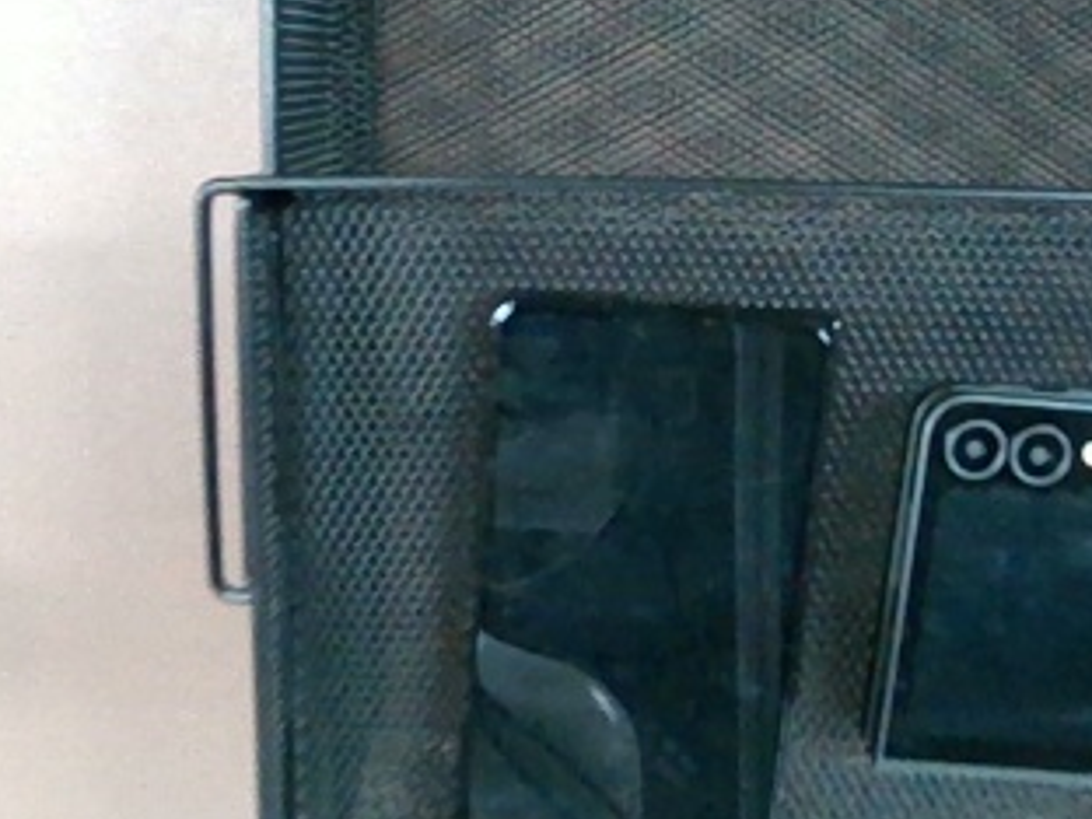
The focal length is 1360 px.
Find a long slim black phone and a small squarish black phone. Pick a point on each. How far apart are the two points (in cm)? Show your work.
Long slim black phone: at (638, 635), depth ≈ 28.7 cm
Small squarish black phone: at (1076, 589), depth ≈ 28.2 cm
Difference in the image plane ≈ 9.1 cm
Depth difference = 28.7 - 28.2 = 0.5 cm
Total distance = √(difference in the image plane² + depth difference²) = √(9.1² + 0.5²) = 9.1 cm
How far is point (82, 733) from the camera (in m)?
0.445
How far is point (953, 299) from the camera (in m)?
0.280
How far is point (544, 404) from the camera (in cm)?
28.0
